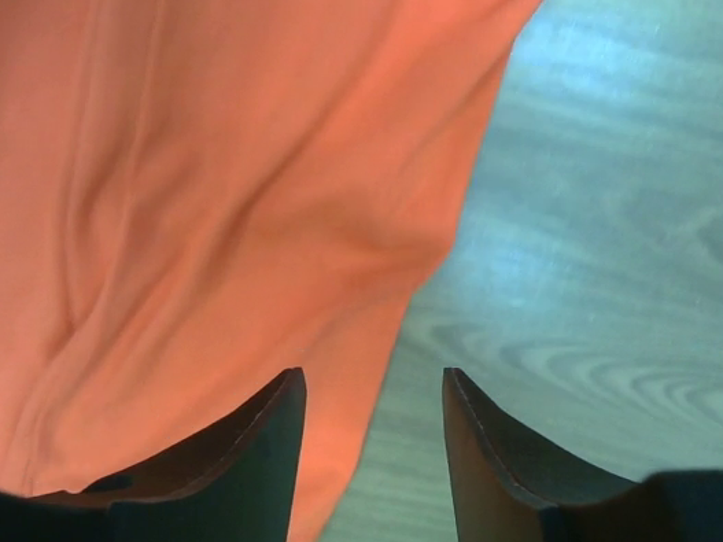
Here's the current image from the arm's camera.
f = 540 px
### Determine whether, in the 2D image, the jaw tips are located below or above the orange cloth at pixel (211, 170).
The jaw tips appear below the orange cloth at pixel (211, 170) in the 2D image.

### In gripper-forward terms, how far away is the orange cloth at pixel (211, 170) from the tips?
About 7.7 centimetres along the axis.

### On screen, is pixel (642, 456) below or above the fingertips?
In the picture, pixel (642, 456) is below the fingertips.

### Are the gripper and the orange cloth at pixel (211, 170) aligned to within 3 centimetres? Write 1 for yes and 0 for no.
0

